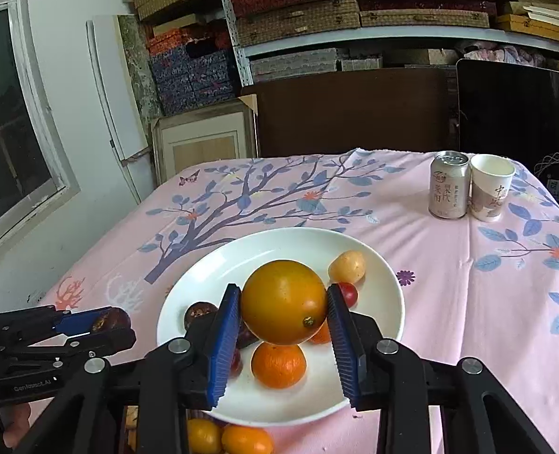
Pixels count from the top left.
Depth comparison between the surface at <488, 138> and the surface at <302, 400>: which is farther?
=> The surface at <488, 138>
The surface at <221, 239> is how far from the camera? In inches, please.
=> 18.1 inches
Going by depth from the camera, is the surface at <346, 4> the nearer one relative to the surface at <419, 178>?
=> No
If I'm looking through this camera, how far away is the surface at <166, 340>? In inches, please.
=> 10.6 inches
depth from camera for the surface at <364, 280>
In inches, please.
=> 12.2 inches
